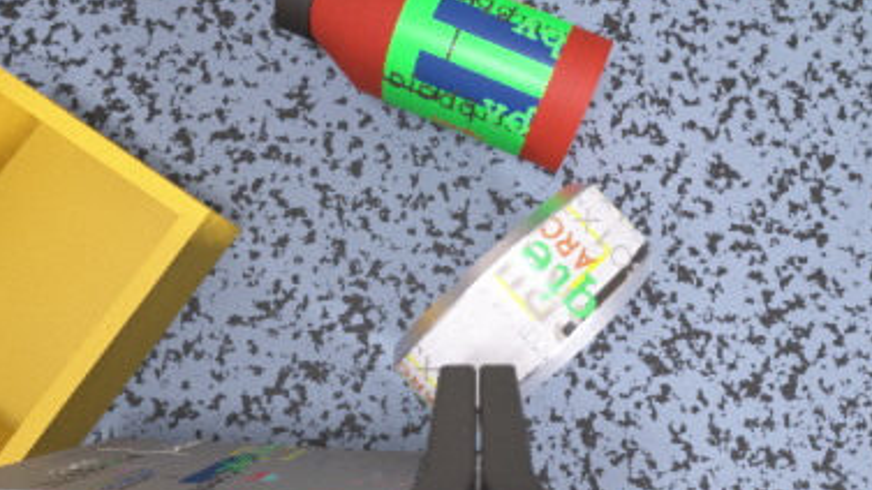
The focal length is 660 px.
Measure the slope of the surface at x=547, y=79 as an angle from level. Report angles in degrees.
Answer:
about 14°
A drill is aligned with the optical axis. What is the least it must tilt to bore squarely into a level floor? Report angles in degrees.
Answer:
about 9°
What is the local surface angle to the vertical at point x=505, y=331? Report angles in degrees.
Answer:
about 73°
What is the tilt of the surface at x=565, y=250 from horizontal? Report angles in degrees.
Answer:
about 19°
